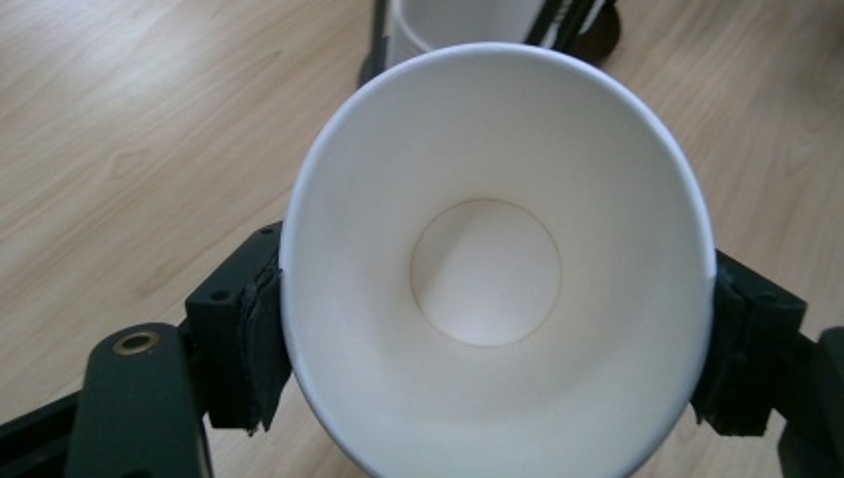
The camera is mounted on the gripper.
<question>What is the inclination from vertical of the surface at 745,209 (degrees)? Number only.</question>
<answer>90</answer>
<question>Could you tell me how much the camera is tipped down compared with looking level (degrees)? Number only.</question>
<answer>64</answer>
